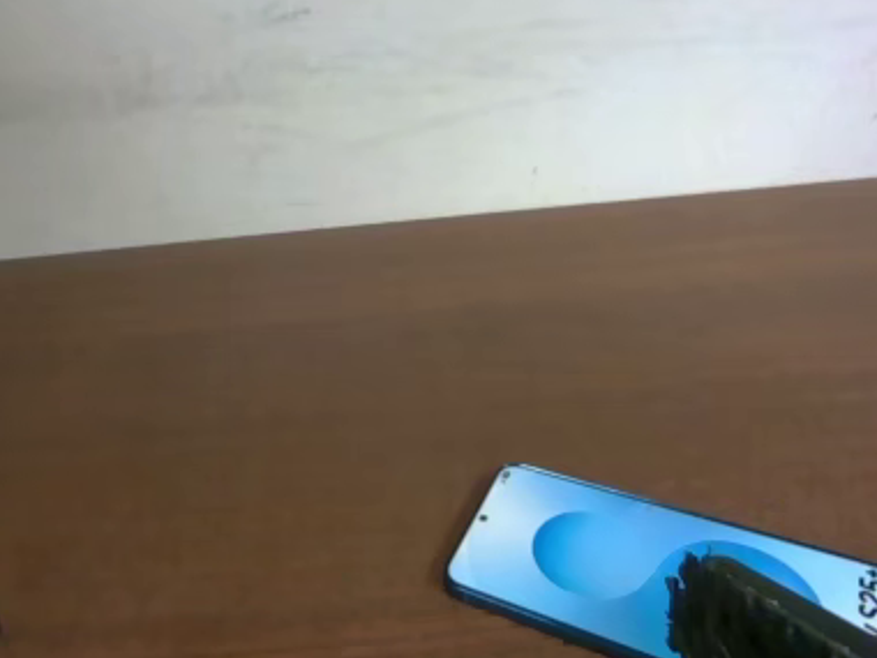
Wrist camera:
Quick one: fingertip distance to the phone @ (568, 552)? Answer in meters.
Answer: around 0.236 meters
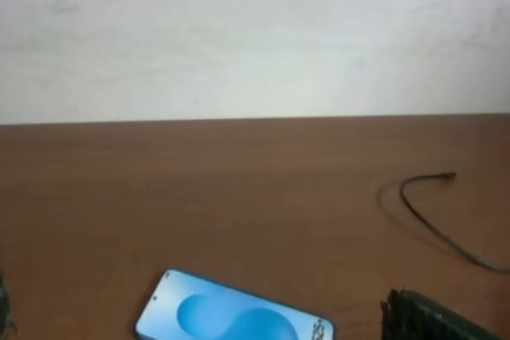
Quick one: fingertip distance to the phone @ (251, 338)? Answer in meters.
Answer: around 0.268 meters
